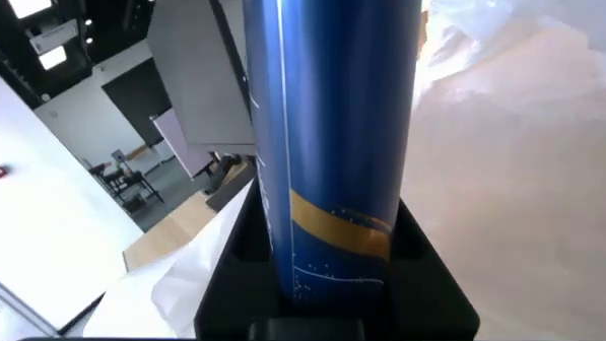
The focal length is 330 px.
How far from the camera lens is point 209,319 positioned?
0.06m

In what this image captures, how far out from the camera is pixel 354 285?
0.07m

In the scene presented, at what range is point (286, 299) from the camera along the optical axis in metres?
0.07

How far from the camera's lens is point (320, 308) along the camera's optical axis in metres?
0.07

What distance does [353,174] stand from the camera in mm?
57

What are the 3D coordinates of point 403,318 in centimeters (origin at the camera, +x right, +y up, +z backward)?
(2.0, -2.9, -6.5)

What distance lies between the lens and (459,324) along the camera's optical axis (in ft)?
0.21

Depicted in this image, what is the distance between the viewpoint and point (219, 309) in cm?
6.5

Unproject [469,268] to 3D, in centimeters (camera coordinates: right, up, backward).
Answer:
(10.9, -6.5, -21.9)

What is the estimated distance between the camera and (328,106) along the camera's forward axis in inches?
2.04

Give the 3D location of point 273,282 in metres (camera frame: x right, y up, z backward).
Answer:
(-0.007, -0.025, -0.072)

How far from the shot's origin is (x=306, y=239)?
0.06 meters
